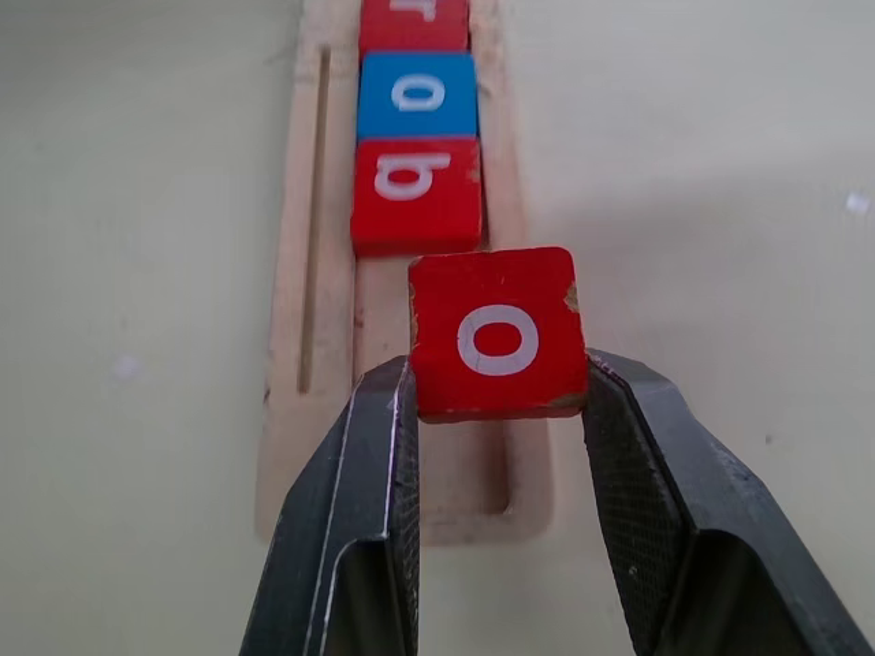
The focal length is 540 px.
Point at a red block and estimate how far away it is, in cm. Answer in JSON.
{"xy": [496, 334], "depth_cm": 9.7}
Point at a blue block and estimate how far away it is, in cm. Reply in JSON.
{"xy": [408, 112], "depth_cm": 14.1}
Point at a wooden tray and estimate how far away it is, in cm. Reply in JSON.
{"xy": [338, 321], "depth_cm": 12.6}
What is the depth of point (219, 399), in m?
0.12
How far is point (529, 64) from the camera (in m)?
0.16
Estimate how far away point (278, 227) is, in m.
0.14
